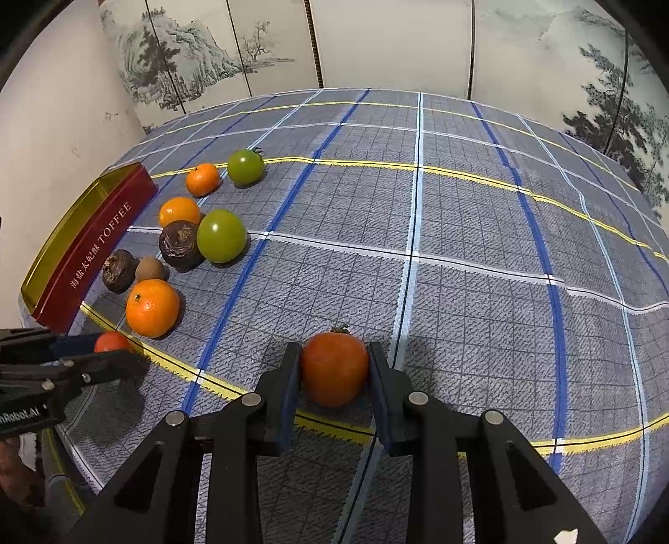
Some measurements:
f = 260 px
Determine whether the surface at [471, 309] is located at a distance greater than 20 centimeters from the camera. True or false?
false
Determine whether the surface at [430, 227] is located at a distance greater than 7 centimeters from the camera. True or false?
true
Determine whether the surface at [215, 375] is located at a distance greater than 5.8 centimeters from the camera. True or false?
true
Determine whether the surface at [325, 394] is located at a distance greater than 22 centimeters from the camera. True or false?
false
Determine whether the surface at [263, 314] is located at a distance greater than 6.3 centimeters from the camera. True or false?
true
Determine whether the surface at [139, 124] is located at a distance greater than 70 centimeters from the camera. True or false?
true
